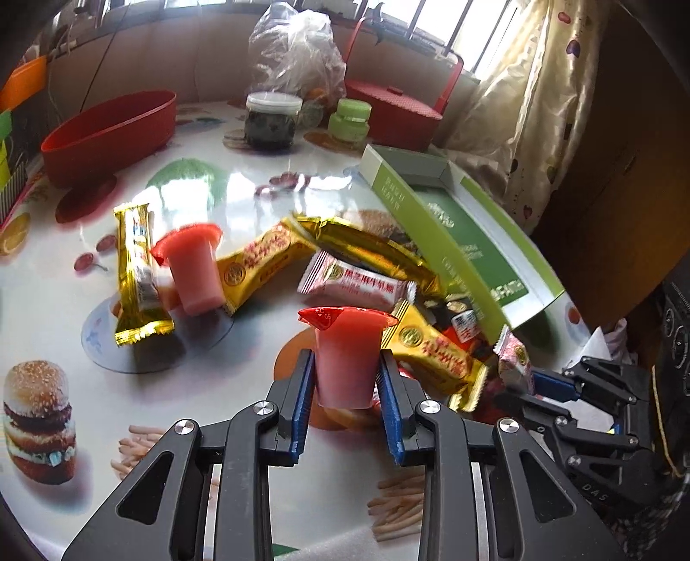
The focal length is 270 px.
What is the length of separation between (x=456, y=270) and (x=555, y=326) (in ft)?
0.582

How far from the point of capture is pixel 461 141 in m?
0.655

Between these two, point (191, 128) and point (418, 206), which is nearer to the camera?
point (418, 206)

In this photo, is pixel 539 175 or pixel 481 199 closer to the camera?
pixel 481 199

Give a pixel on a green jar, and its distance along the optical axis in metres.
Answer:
(349,121), 0.318 metres

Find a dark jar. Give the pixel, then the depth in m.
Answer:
[271,121], 0.262 m

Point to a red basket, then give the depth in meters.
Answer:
[392,112], 0.363 meters

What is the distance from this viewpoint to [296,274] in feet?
0.595

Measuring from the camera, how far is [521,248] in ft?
0.875

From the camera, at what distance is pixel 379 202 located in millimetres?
268

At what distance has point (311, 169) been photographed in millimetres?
276

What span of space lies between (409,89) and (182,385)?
752 millimetres

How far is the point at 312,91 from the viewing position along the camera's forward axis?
1.094ft

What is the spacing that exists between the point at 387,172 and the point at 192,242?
200mm

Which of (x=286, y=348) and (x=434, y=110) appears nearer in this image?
(x=286, y=348)

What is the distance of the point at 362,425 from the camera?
13.4 cm

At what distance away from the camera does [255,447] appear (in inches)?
2.43

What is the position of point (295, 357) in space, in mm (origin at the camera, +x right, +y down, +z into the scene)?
(-27, 39, 147)

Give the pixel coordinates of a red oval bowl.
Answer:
(108,129)

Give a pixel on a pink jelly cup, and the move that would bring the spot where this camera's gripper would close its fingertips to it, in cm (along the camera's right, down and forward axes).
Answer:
(345,353), offset (0.1, -0.8, -2.2)

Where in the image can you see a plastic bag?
[298, 56]

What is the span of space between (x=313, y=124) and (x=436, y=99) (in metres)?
0.469

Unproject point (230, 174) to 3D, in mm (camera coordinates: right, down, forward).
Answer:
(-113, -117, 233)
